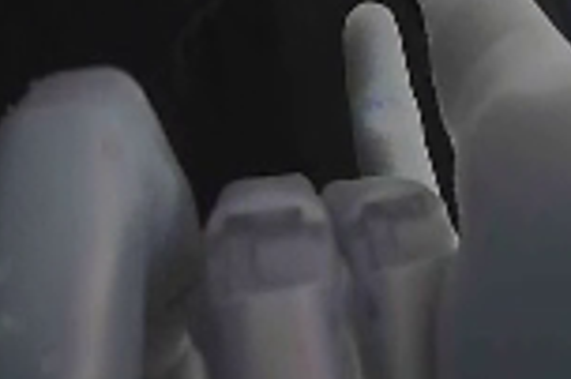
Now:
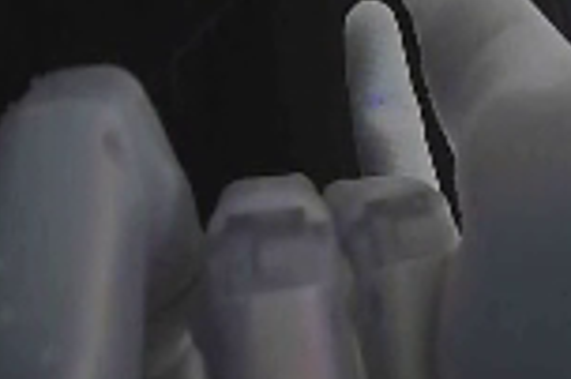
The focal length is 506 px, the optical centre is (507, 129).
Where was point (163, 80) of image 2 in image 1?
[166, 66]
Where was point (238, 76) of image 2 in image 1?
[240, 54]
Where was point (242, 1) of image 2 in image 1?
out of view
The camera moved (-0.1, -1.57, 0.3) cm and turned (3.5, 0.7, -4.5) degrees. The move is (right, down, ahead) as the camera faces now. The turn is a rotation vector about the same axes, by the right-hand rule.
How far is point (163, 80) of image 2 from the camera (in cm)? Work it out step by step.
In image 1: (166, 66)
Lens distortion: too large to triangulate
Depth ≈ 58.9 cm
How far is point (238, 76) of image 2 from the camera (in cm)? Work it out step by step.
In image 1: (240, 54)
Lens distortion: too large to triangulate
Depth ≈ 69.6 cm
